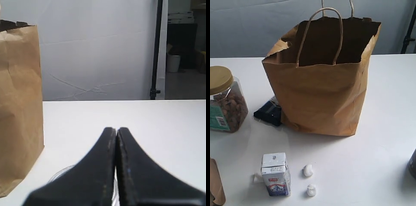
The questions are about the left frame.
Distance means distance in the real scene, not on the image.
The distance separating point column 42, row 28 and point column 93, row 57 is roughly 24 cm.
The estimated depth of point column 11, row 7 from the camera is 86 cm.
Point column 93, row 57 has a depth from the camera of 92 cm.
